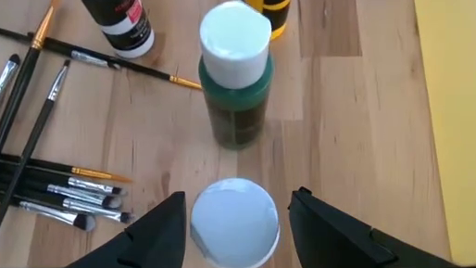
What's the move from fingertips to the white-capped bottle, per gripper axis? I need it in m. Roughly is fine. Left: 0.00 metres, down: 0.00 metres and back: 0.01 metres.
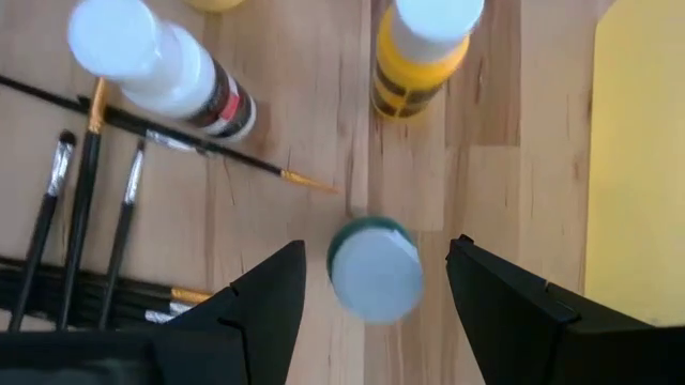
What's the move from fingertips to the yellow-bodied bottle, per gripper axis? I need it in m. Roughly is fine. Right: 0.01 metres, up: 0.06 metres and forward: 0.03 metres.
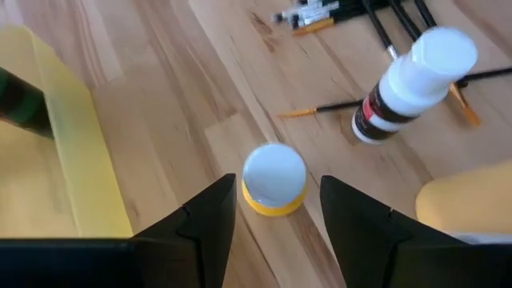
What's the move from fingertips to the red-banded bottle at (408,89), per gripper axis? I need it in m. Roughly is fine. Right: 0.07 metres, up: 0.04 metres and forward: 0.04 metres.
